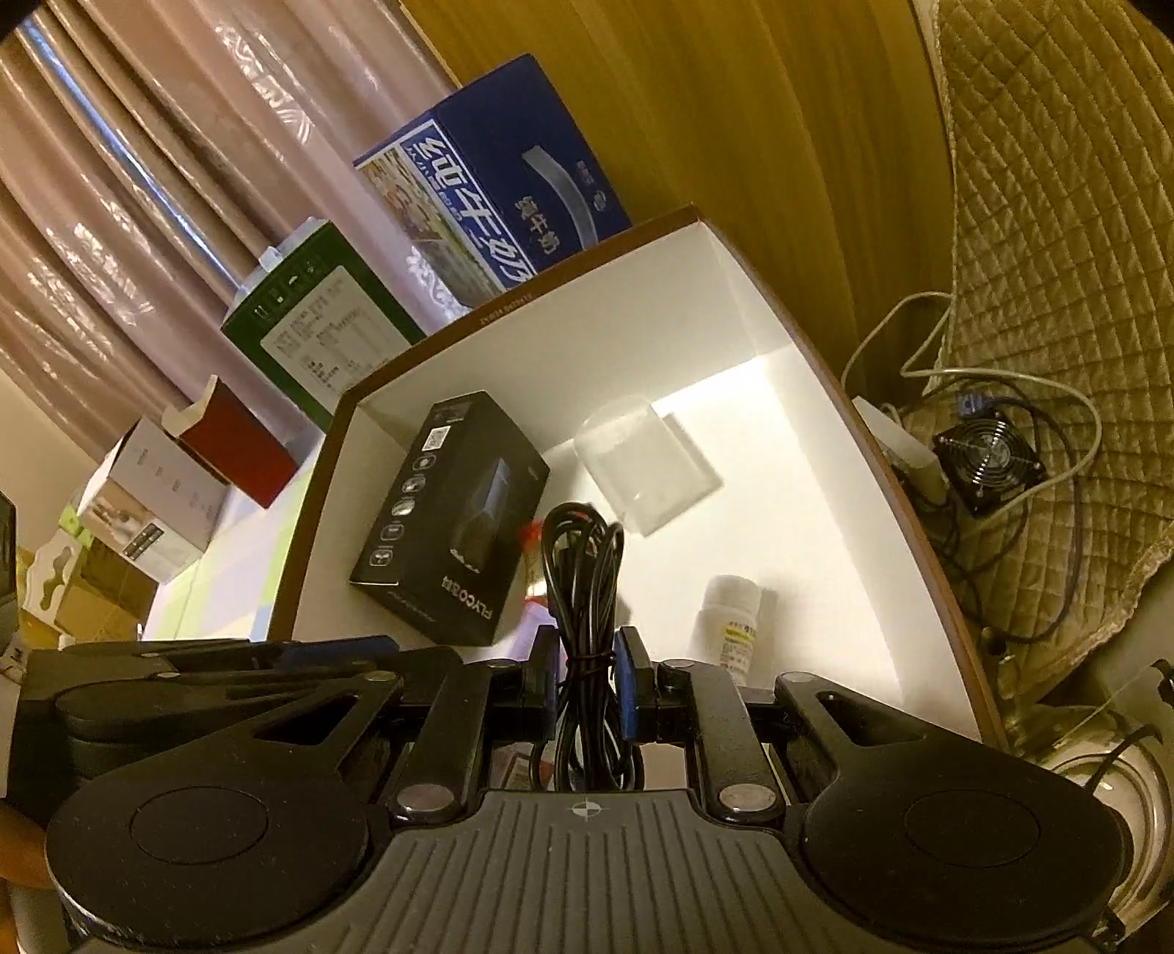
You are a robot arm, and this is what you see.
Please say whether the white box @ (x=658, y=312) appears left or right of the black carton @ (x=442, y=551) in the photo.

right

To reach the cardboard box @ (x=495, y=183), which vertical direction in the picture must the black carton @ (x=442, y=551) travel?

up

Is the black carton @ (x=442, y=551) narrow enough to fit between gripper fingers opened all the way to 4 cm?

no

As seen in the frame, should the white box @ (x=658, y=312) be carried up or down to reach the black carton @ (x=442, y=551)?

down

